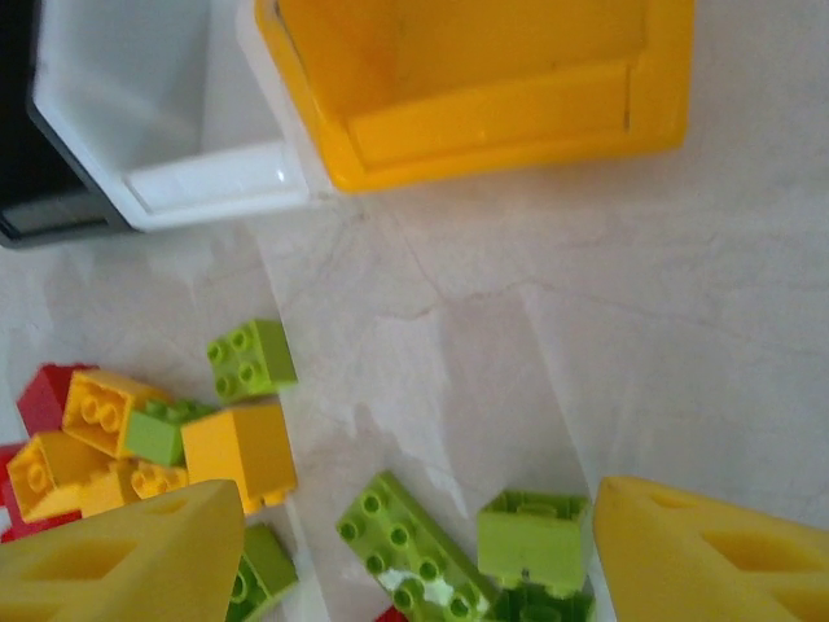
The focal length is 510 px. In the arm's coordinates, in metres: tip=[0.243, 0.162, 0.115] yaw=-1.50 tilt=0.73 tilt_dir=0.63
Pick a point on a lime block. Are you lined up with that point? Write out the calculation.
Lime block: at (531, 530)
Going straight down, the gripper lands at: (537, 445)
Gap right in the picture ≈ 0.004 m
Gap up in the picture ≈ -0.022 m
Picture right, in the arm's axes = (cos(yaw), sin(yaw)) = (cos(-1.50), sin(-1.50)) = (0.071, -0.997)
Picture up, in the arm's axes = (-sin(yaw), cos(yaw)) = (0.997, 0.071)
Move = gap right × picture right + gap up × picture up = 0.004 × (0.071, -0.997) + (-0.022) × (0.997, 0.071) = (-0.022, -0.006) m
Target = tip + move = (0.243, 0.162) + (-0.022, -0.006) = (0.221, 0.156) m
Length of the move = √((-0.022)² + (-0.006)²) = 0.023 m
Lined up (within 0.02 m)? 0.023 ≥ 0.02, so no
